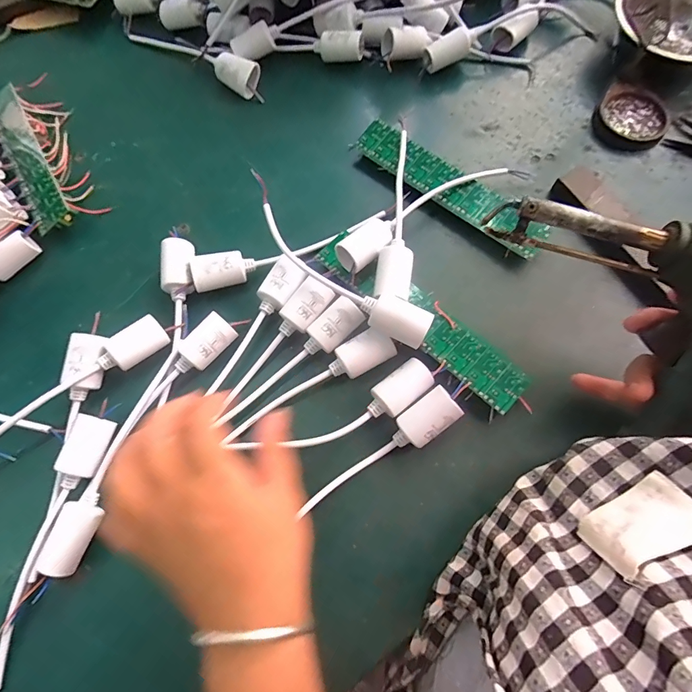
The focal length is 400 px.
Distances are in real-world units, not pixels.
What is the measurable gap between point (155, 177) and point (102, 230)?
0.253 ft

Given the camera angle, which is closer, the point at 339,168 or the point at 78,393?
the point at 78,393

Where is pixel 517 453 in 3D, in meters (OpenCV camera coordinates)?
(0.131, 0.082, 0.307)

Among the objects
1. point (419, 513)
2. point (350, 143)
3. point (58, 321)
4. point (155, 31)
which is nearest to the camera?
point (419, 513)

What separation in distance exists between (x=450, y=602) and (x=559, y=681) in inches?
4.29

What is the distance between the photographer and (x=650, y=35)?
0.353 m

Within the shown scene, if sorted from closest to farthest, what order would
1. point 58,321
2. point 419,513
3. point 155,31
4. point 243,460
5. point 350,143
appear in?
1. point 243,460
2. point 419,513
3. point 58,321
4. point 350,143
5. point 155,31

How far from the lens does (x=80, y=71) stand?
0.462 meters

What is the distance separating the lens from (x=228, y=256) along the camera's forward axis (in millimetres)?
349

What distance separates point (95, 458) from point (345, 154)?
0.359m

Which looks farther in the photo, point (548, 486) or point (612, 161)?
point (612, 161)

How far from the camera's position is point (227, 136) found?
16.72 inches

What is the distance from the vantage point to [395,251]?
1.074 feet

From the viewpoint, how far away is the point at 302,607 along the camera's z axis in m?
0.211

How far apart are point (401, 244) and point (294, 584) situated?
25.3 centimetres

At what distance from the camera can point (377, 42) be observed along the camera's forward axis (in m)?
0.439

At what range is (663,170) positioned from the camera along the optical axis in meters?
0.376

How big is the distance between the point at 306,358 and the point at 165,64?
39.9cm

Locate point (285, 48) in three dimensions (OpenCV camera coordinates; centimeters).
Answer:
(-6.8, -33.1, 44.5)

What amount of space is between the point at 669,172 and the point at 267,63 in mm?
424

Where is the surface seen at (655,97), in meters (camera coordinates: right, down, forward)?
(0.301, -0.242, 0.390)

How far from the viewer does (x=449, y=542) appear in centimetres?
29.3

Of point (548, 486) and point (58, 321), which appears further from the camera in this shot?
point (58, 321)
